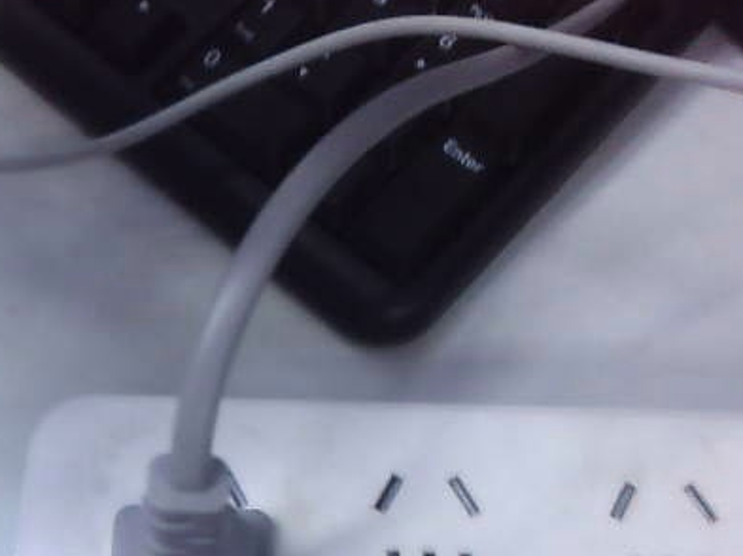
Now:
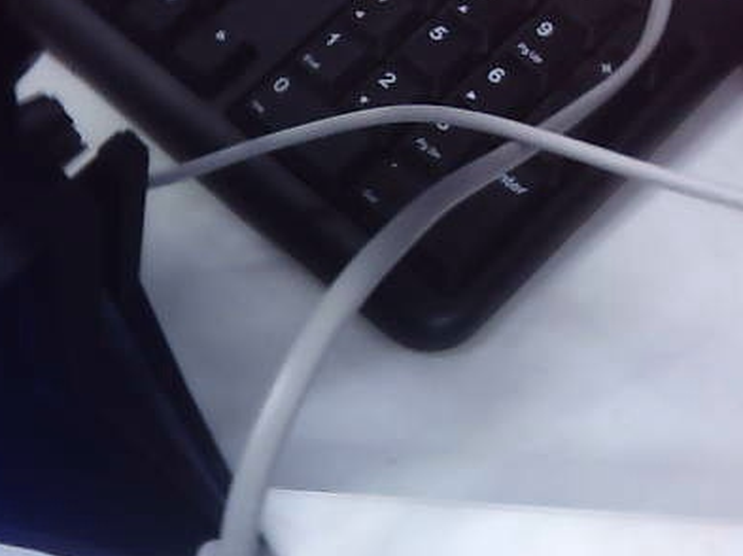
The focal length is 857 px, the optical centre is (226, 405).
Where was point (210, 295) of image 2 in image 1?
[144, 294]
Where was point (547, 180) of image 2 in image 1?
[505, 155]
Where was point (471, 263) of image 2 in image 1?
[426, 250]
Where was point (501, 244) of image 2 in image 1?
[458, 228]
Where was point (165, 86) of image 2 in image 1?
[85, 62]
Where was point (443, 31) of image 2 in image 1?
out of view
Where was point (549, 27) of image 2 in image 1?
out of view
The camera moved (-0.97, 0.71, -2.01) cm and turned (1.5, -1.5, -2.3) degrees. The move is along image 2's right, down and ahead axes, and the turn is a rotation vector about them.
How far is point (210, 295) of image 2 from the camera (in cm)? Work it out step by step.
Match in image 1: (144, 294)
Lens distortion: small
With the camera's turn undone = (144, 294) rotated by (-1.5, 1.5, 2.3) degrees = (171, 314)
Parallax in x = 171 − 210 = -39 px
Pixels from centre = 171 − 226 = -55 px
Depth = (focal length × move right − pixels from centre × move ahead) / parallax = (857 × (-0.97) − (-55) × (-2.01)) / (-39) = (-831.29 − 110.55) / (-39) = -941.84 / (-39) = 24.1 cm
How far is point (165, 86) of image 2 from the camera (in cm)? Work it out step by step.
Match in image 1: (85, 62)
Lens distortion: small
With the camera's turn undone = (85, 62) rotated by (-1.5, 1.5, 2.3) degrees = (122, 84)
Parallax in x = 122 − 165 = -43 px
Pixels from centre = 122 − 226 = -104 px
Depth = (focal length × move right − pixels from centre × move ahead) / parallax = (857 × (-0.97) − (-104) × (-2.01)) / (-43) = (-831.29 − 209.04) / (-43) = -1040.33 / (-43) = 24.2 cm
